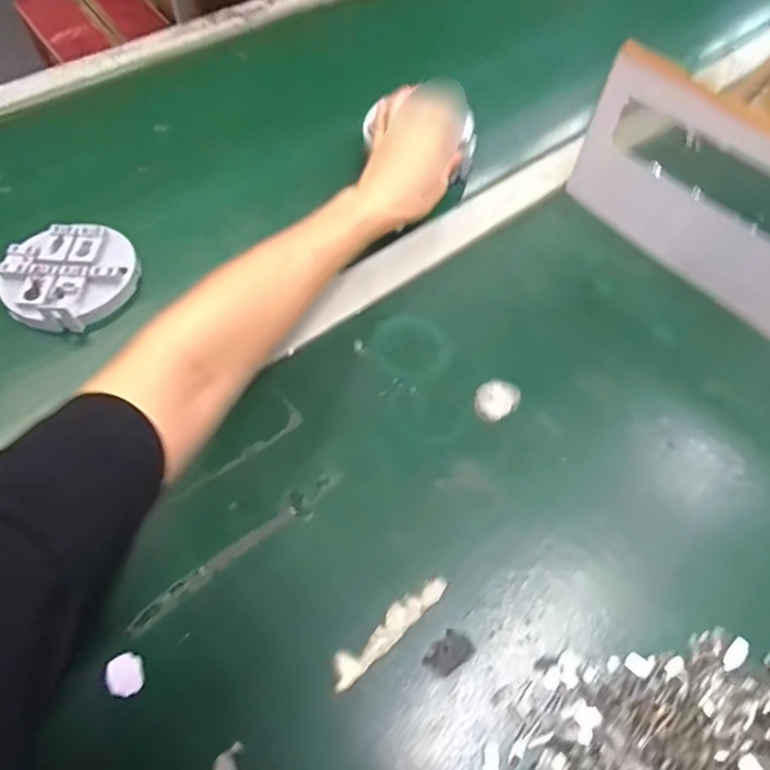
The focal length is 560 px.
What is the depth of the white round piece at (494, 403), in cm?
40.9
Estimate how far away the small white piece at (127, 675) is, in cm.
30.7
